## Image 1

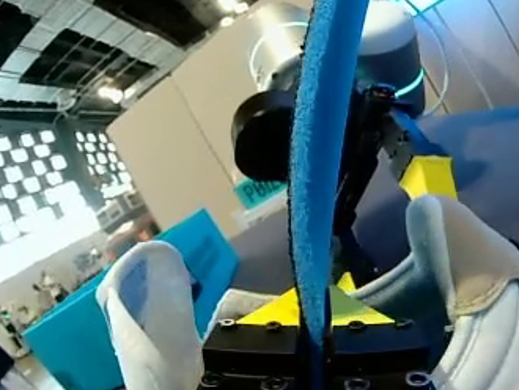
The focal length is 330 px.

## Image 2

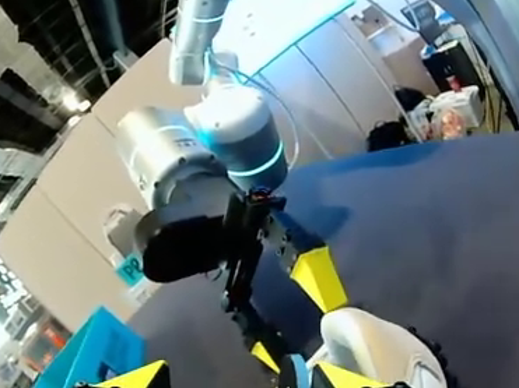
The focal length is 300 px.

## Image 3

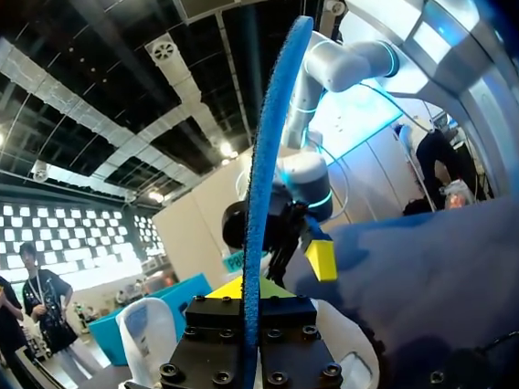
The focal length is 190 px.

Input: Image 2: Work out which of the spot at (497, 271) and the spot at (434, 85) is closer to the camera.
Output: The spot at (497, 271), by the look of it.
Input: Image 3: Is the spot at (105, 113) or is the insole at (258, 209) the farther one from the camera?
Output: I'd go with the spot at (105, 113).
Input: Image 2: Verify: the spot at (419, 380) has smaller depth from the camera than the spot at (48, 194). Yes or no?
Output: yes
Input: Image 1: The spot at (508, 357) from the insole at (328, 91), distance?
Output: 3.5 inches or so.
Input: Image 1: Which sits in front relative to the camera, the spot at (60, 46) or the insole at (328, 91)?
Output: The insole at (328, 91).
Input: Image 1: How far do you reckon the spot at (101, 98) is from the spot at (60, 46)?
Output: Straight line: 84.7 inches.
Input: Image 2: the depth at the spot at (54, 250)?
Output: Roughly 80.5 inches from the viewpoint.
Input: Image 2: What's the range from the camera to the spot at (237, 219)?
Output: Estimated at 9.0 inches.
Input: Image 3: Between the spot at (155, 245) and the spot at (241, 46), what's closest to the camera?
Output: the spot at (241, 46)
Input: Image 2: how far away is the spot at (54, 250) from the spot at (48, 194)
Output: I get 19.1 inches.
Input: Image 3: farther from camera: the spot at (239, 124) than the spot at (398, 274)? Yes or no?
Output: yes
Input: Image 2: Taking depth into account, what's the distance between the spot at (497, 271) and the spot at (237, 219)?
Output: I get 8.9 inches.
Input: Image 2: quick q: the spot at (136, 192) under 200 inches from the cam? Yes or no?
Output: yes
